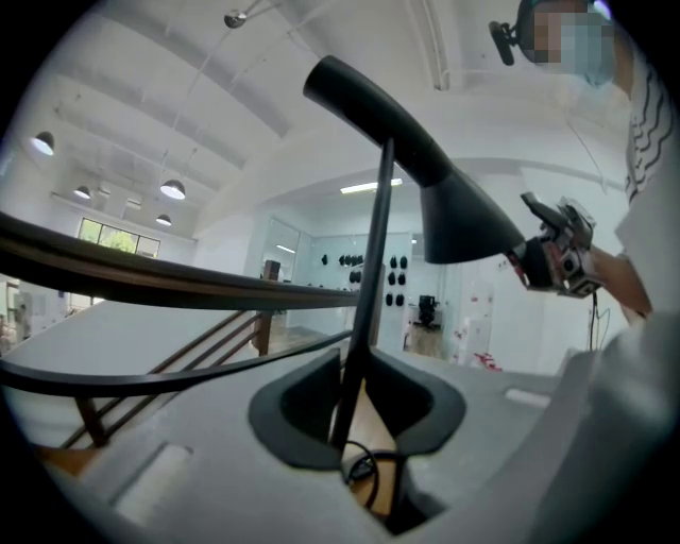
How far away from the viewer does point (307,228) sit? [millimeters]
3812
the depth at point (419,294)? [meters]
3.872
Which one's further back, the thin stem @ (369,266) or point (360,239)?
point (360,239)
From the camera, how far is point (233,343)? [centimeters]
149.0
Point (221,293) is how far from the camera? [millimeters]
259
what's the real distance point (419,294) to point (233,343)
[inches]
154.7
